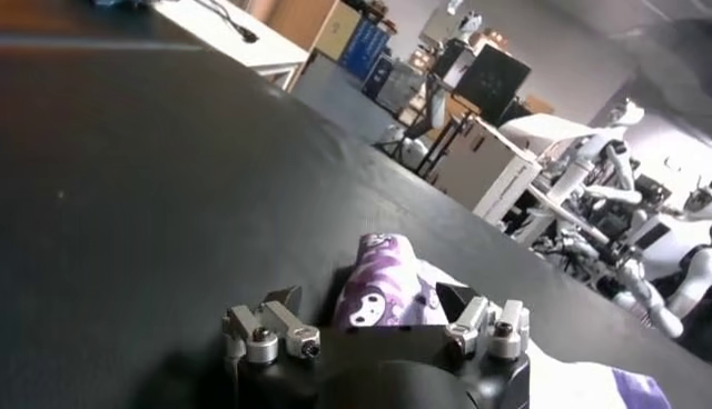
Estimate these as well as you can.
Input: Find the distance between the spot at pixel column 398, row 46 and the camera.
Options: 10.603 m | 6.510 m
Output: 6.510 m
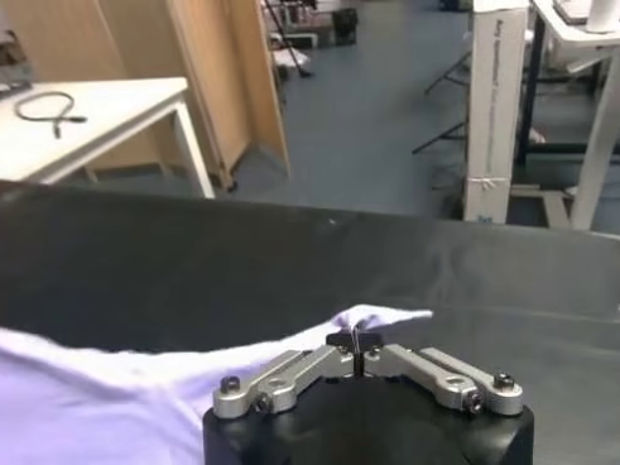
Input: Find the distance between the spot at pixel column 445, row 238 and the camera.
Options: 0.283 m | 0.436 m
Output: 0.436 m
